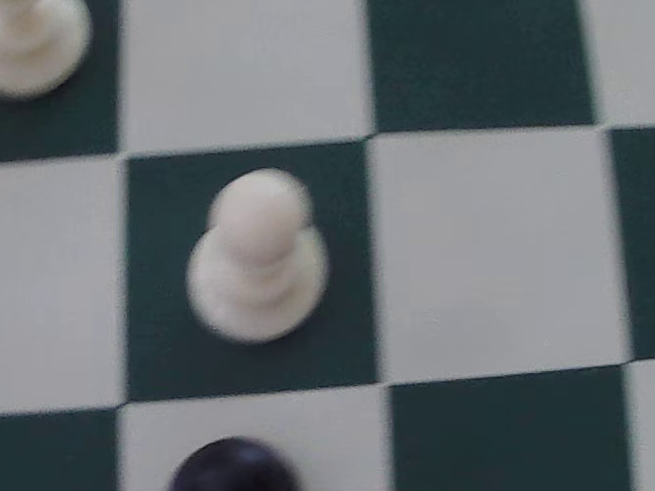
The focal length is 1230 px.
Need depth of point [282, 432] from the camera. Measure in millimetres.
Roughly 172mm from the viewpoint.
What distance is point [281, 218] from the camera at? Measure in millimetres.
Around 157mm.
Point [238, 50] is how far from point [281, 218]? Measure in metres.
I get 0.044m.
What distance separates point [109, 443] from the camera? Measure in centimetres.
It's 16.9cm away.
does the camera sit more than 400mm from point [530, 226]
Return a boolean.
false
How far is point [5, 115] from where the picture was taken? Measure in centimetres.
Close to 18.5cm.
